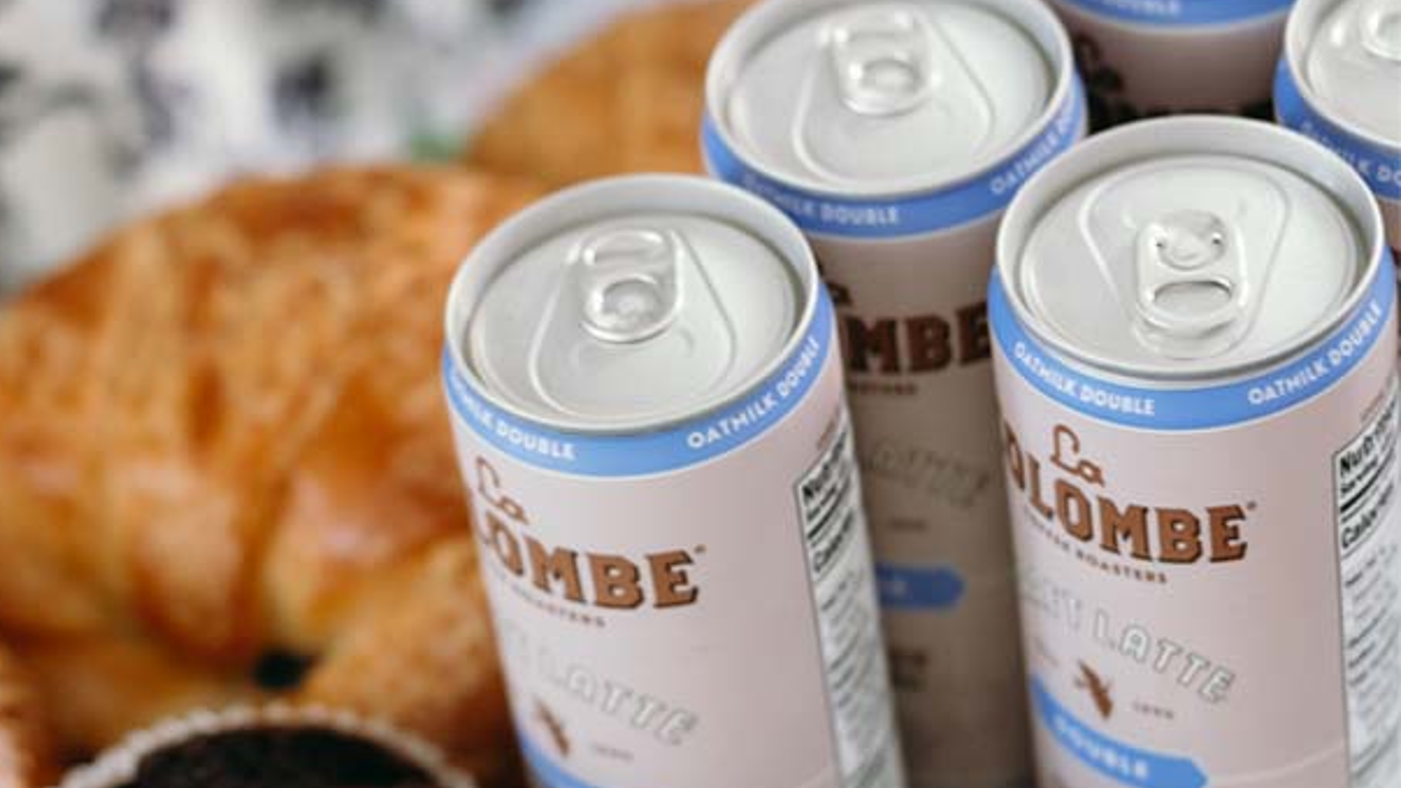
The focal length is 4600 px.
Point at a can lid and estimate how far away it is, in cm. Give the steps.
Position in the image: (1188, 254)
Opposite edges: (1014, 266), (1362, 238)
Apparent span = √((1362 − 1014)² + (266 − 238)²) = 349 px
Physical span ≈ 4.7 cm
Distance from the camera = focal length × physical span ÷ apparent span = 4600 × 4.7 ÷ 349 = 61.9 cm
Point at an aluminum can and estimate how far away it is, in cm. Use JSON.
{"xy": [904, 284], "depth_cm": 65.5}
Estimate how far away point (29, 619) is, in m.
0.780
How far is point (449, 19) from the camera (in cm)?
91.4
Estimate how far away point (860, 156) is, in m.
0.659
